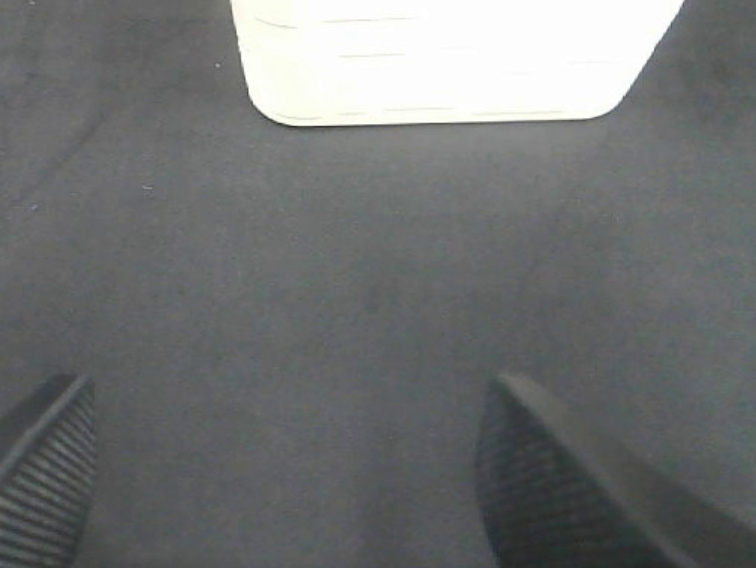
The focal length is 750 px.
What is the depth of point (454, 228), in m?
0.388
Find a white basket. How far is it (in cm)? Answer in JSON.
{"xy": [467, 5], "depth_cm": 34.4}
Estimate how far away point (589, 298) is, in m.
0.364
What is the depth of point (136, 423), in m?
0.335
